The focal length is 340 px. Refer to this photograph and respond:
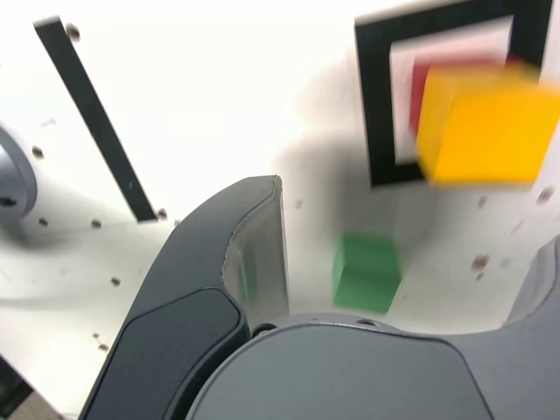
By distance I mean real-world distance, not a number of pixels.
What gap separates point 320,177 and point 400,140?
57 mm

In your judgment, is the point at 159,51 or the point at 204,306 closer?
the point at 204,306

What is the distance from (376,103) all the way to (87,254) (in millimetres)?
279

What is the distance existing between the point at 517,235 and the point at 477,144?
15.0 centimetres

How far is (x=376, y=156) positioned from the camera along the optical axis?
225 mm

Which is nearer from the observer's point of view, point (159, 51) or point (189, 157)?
point (159, 51)

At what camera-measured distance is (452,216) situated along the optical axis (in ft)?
0.793

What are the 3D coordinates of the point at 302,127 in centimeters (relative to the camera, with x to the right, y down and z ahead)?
(1.6, -5.4, 22.2)

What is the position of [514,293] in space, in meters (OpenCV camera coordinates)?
(0.190, 0.066, 0.271)

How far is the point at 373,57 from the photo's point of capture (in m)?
0.194

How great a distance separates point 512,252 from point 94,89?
318mm

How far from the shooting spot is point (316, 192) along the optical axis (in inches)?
9.68

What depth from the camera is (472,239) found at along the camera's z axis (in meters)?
0.250

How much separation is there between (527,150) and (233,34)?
161mm

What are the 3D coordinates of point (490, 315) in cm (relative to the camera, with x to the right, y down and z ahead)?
(18.0, 8.9, 28.6)

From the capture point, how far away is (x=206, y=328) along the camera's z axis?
0.066 metres

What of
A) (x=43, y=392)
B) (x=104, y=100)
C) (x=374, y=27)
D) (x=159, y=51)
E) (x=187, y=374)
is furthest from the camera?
(x=43, y=392)

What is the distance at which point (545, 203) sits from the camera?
0.227 metres

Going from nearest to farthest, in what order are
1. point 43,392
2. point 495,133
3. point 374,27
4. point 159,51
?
1. point 495,133
2. point 374,27
3. point 159,51
4. point 43,392

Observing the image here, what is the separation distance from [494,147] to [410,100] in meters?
0.081

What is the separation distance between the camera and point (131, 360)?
2.49 inches

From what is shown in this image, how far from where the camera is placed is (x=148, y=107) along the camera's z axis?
0.228 metres

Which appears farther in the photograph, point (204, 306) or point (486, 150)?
point (486, 150)
